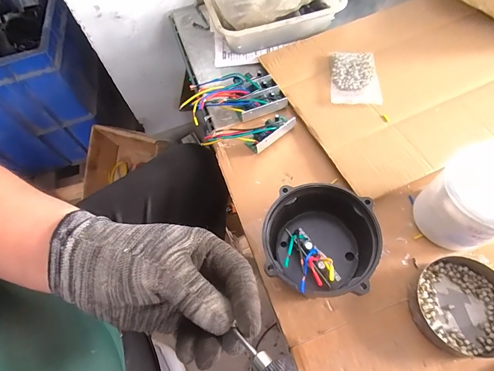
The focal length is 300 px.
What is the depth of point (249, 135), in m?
0.475
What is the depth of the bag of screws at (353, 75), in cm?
51.6
